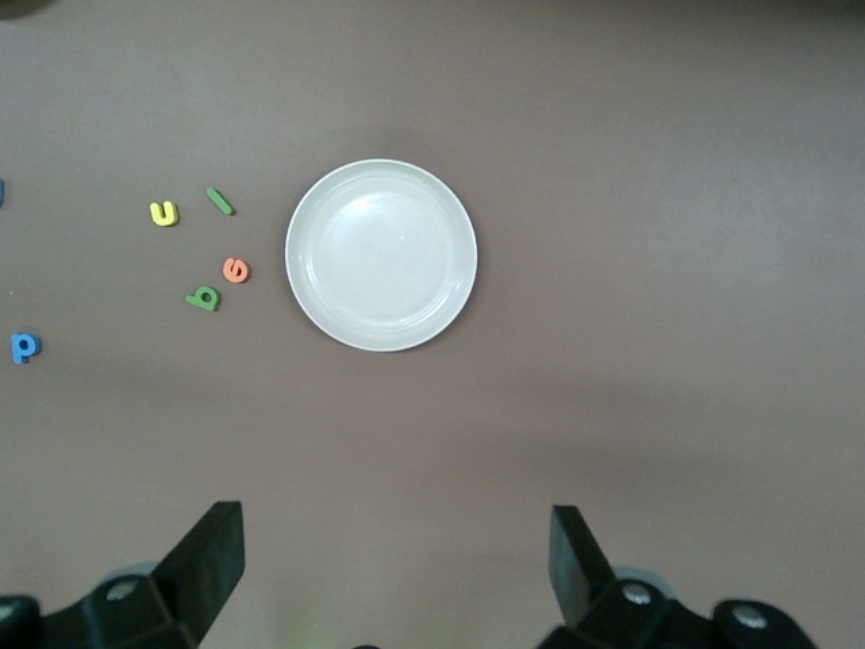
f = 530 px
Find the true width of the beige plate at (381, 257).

about 199 millimetres

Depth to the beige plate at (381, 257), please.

about 561 millimetres

